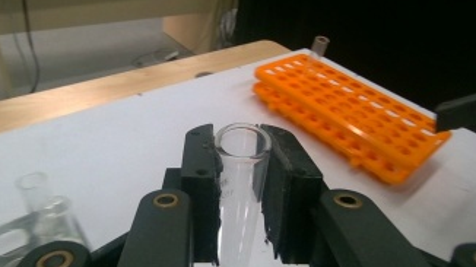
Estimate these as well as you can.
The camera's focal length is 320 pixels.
Query: What's the physical length of the orange rack? Give it in centimeters. Roughly is fine.
Result: 24 centimetres
Query: What distance is there between the orange rack @ 368,126 and the test tube @ 241,140? Give it in centimeters. Roughly is fine.
Result: 33 centimetres
